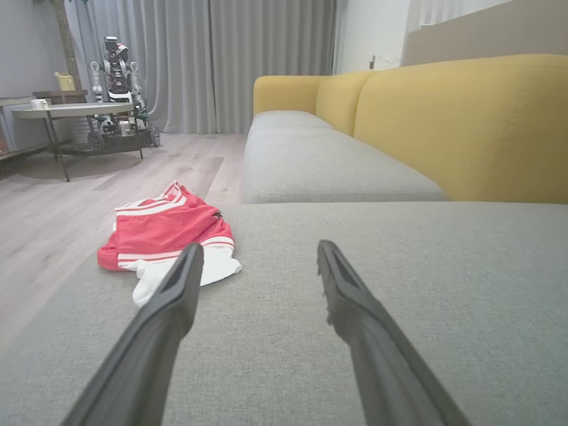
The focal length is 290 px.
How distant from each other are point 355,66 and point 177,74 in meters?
2.13

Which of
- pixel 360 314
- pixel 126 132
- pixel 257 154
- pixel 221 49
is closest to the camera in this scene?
pixel 360 314

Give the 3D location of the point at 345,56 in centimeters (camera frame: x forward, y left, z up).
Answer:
(282.8, -59.8, 152.3)

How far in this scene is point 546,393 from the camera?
257 mm

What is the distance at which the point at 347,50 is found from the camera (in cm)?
275.4

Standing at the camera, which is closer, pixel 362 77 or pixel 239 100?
pixel 362 77

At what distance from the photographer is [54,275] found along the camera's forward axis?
94.1 centimetres

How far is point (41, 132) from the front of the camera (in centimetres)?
205.7

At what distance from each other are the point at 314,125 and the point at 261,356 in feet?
5.56

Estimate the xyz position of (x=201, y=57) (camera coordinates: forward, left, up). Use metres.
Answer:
(3.325, 0.982, 1.856)

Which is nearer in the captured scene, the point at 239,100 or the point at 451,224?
the point at 451,224

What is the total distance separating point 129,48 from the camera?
3.21 m

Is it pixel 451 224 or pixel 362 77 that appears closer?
pixel 451 224

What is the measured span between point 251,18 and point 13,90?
2.46 meters

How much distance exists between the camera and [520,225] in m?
0.51

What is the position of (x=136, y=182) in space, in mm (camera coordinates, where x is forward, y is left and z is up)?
(1835, 976, 201)

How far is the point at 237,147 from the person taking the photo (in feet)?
9.39

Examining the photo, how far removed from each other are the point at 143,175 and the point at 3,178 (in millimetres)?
1033

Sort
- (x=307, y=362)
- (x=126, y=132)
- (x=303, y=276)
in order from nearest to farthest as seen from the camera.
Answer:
1. (x=307, y=362)
2. (x=303, y=276)
3. (x=126, y=132)

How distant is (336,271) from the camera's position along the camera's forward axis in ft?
0.29

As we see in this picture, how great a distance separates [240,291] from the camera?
33.6 cm

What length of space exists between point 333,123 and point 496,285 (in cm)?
187.3

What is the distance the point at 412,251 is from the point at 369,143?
113.1 cm
